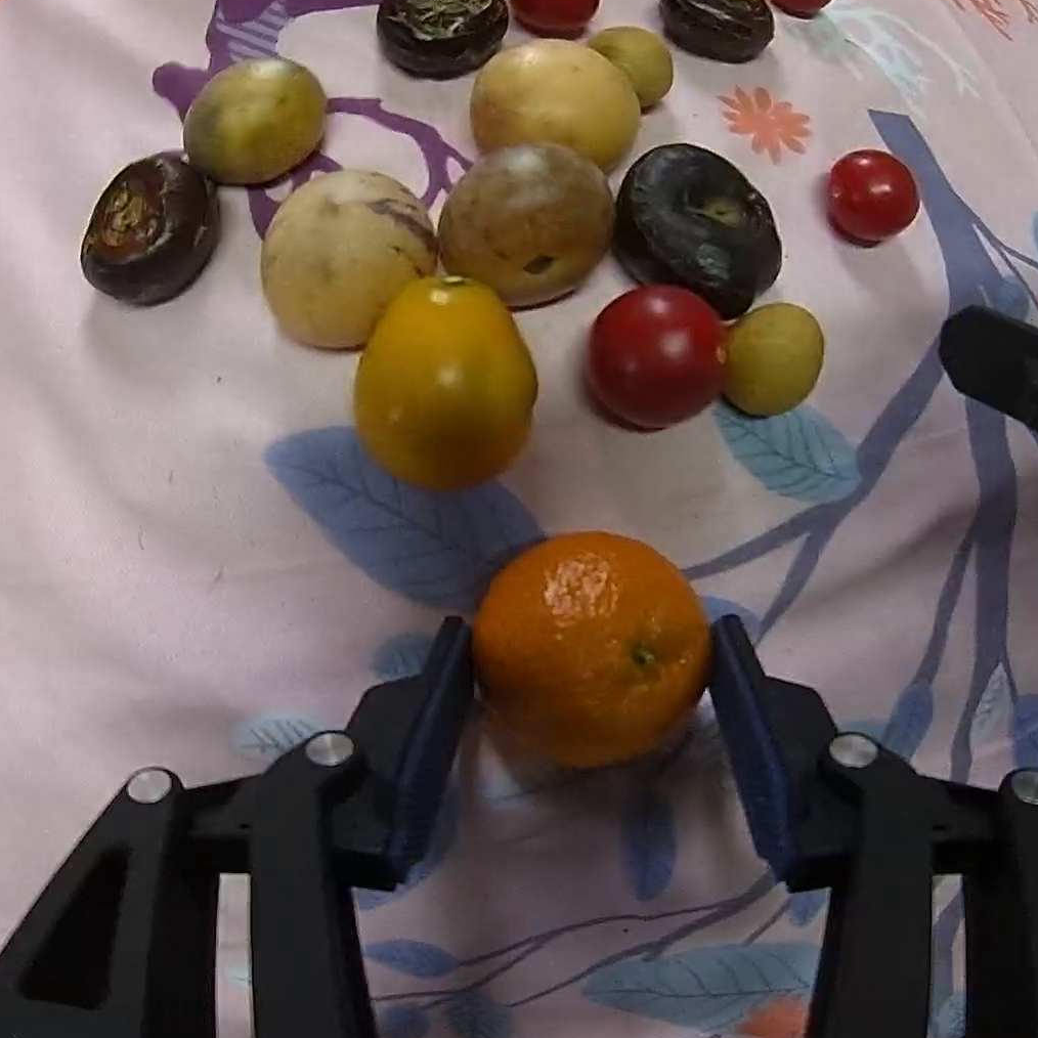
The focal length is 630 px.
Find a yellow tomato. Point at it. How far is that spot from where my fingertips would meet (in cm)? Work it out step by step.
Where the fingertips would meet: pixel (588, 636), depth ~ 13.1 cm
Yellow tomato: pixel (443, 377), depth ~ 11.3 cm
Forward = object depth - fingertip depth = 11.3 - 13.1 = -1.8 cm
Right of the fingertips ~ -2.6 cm
Down from the fingertips ~ -5.2 cm
Distance = sqrt(forward**2 + right**2 + down**2) = sqrt((-1.8)**2 + (-2.6)**2 + (-5.2)**2) = 6.1 cm
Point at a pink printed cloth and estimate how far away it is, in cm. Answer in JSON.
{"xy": [74, 538], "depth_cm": 12.1}
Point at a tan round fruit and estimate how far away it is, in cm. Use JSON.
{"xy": [346, 239], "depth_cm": 11.4}
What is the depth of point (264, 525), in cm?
13.3
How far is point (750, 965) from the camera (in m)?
0.125
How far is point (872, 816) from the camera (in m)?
0.063
